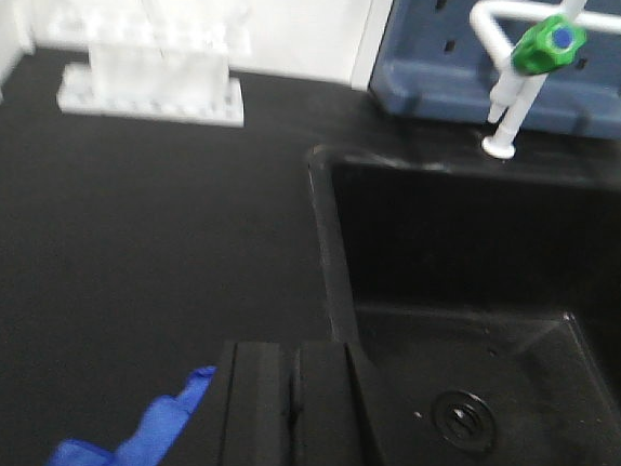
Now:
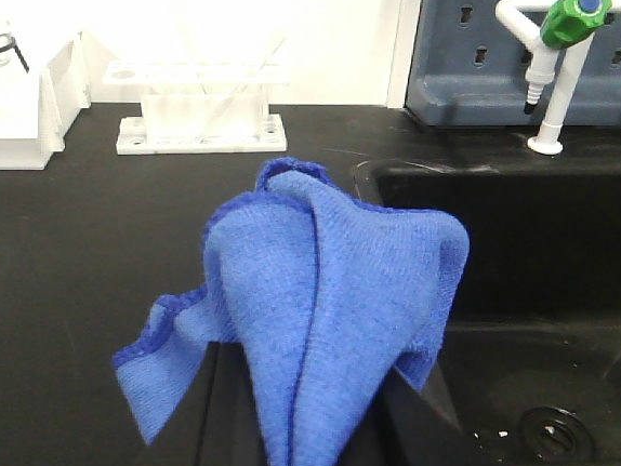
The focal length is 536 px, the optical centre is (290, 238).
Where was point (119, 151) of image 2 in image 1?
[62, 108]
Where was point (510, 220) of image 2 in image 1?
[453, 218]
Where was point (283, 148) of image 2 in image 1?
[240, 123]
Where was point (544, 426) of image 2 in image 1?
[454, 409]
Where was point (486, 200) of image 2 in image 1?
[433, 198]
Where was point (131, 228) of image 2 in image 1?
[70, 204]
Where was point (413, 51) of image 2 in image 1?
[384, 31]
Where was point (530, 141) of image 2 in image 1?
[485, 141]
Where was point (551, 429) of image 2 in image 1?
[460, 413]
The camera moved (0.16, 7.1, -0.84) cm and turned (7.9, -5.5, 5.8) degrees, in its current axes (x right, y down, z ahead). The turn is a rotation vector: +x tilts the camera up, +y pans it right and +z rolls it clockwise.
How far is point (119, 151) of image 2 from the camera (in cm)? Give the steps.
Match in image 1: (62, 108)
Lens distortion: small
With the camera's turn undone = (62, 108) rotated by (-7.9, 5.5, -5.8) degrees = (117, 207)
Disparity in y = 207 - 151 = 56 px
Pixels from centre = 207 - 238 = -31 px
Depth = (focal length * move down - pixels from centre * move ahead) / disparity = (536 * 7.1 - (-31) * (-0.84)) / 56 = (3805.6 - 26.04) / 56 = 3779.56 / 56 = 67.5 cm
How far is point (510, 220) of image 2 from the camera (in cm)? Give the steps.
Match in image 1: (453, 218)
Lens distortion: small
With the camera's turn undone = (453, 218) rotated by (-7.9, 5.5, -5.8) degrees = (512, 273)
Disparity in y = 273 - 220 = 53 px
Pixels from centre = 273 - 238 = 35 px
Depth = (focal length * move down - pixels from centre * move ahead) / disparity = (536 * 7.1 - 35 * (-0.84)) / 53 = (3805.6 - (-29.4)) / 53 = 3835 / 53 = 72.4 cm
